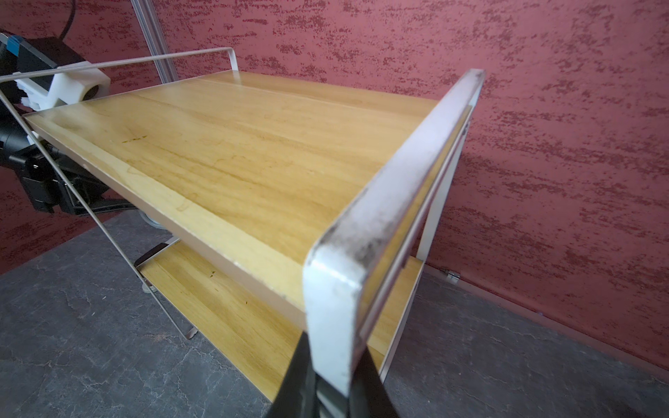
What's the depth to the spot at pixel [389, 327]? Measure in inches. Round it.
9 inches.
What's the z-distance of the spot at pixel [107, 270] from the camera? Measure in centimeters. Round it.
48 centimeters.
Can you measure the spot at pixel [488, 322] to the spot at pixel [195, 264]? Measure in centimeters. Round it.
46 centimeters.
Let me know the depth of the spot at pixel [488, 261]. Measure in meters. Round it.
0.43 meters.
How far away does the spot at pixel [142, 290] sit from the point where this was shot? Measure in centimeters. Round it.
45 centimeters.
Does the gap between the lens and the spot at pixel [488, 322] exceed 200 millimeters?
Yes.
